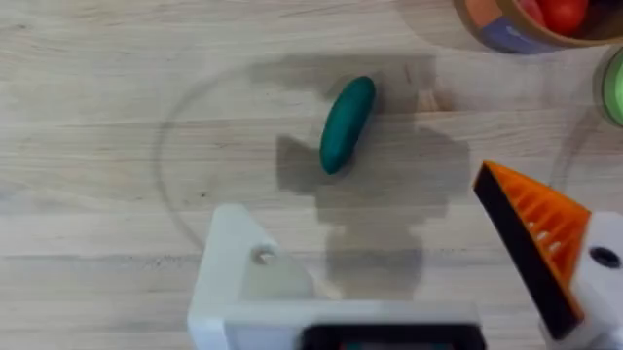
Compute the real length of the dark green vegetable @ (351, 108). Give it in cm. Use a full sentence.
The longest visible dimension of the dark green vegetable @ (351, 108) is 8.7 cm.
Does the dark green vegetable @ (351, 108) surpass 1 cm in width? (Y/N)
Y
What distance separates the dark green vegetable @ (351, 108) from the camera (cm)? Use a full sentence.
The dark green vegetable @ (351, 108) appears at a camera distance of 29.6 cm.
